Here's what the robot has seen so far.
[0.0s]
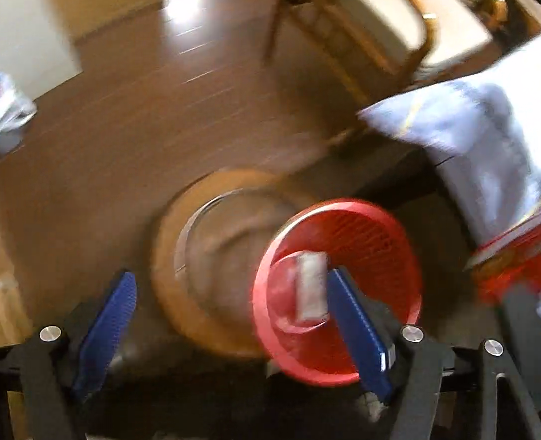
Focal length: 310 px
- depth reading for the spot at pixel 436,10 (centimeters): 59
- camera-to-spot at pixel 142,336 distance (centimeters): 78
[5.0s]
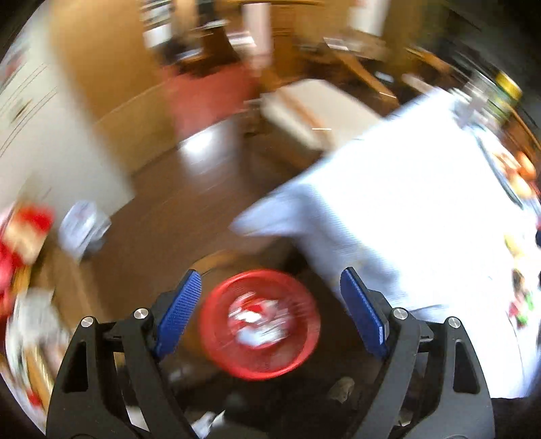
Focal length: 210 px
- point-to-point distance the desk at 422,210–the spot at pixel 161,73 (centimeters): 149
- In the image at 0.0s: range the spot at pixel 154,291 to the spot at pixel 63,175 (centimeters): 49
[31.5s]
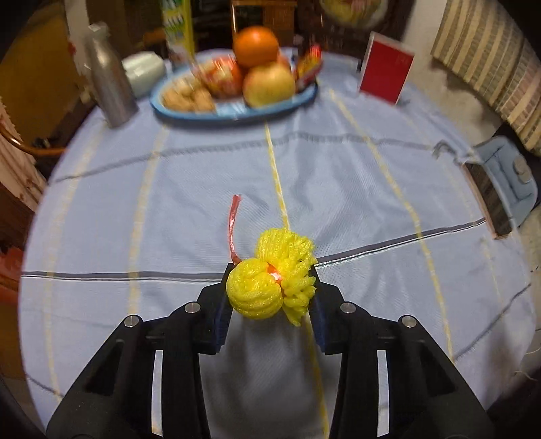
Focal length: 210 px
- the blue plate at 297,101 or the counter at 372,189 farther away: blue plate
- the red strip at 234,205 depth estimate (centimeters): 20
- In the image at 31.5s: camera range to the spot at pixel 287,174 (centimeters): 23
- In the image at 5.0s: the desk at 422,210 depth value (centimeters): 24
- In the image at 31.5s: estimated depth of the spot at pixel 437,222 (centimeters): 21
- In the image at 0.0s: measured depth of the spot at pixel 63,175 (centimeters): 82
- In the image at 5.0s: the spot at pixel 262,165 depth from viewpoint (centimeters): 125
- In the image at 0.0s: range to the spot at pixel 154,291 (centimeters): 81
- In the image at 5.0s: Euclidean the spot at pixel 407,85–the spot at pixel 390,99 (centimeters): 129
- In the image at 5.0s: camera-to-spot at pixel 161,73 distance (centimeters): 97
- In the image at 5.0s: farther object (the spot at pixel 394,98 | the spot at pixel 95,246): spot at pixel 95,246
